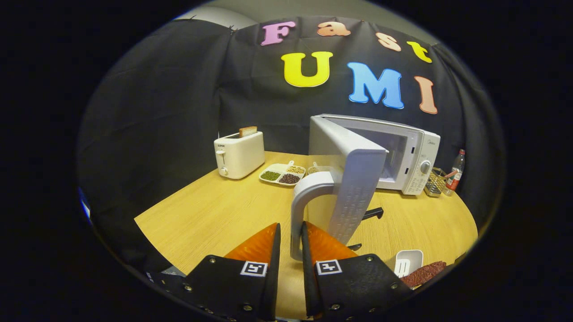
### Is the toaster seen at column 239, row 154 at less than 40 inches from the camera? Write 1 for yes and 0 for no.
1

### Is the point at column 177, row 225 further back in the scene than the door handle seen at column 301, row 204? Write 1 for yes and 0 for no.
1

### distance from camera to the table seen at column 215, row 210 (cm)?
Estimated at 34.0 centimeters.

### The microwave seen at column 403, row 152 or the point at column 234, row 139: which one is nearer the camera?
I'd say the microwave seen at column 403, row 152.

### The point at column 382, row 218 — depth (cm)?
The point at column 382, row 218 sits about 29.3 centimeters away.

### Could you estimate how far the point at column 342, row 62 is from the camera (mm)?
It's 584 millimeters away.

